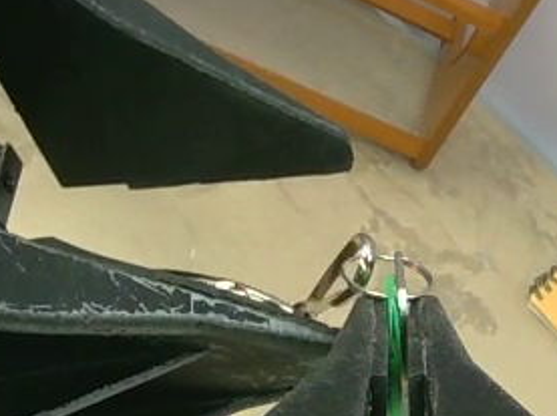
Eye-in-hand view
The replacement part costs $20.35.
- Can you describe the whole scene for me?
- Dark gripper jaws at the bottom hold something green with a shiny metal ring and a metal loop or clip attached. Larger dark, angular parts reach in from the left. Behind them are a beige, stained floor, an orange-brown wooden frame and part of a pale wall.
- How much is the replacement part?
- It costs $20.35.
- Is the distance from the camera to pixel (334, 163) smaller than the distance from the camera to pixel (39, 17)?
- no
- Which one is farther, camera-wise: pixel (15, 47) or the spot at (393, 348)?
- pixel (15, 47)
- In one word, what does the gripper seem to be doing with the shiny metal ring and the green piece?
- Holding
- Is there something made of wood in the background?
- Yes, an orange-brown wooden frame.
